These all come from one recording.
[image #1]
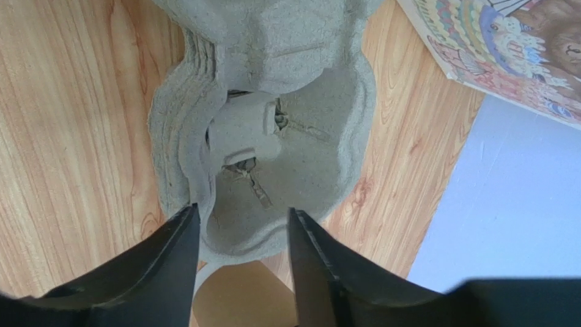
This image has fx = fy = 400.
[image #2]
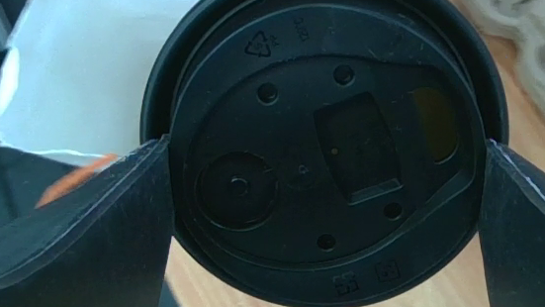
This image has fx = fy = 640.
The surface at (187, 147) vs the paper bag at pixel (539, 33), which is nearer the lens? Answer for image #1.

Closer: the surface at (187, 147)

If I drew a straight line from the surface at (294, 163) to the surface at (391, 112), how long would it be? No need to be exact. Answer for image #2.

Around 1 inch.

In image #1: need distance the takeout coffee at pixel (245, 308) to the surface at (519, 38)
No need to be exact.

Roughly 8 inches in a straight line.

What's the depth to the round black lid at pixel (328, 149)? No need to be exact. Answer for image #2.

6 inches from the camera.

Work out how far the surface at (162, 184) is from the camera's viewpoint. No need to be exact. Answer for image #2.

6 inches from the camera.

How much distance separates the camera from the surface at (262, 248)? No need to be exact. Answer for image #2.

Roughly 6 inches.

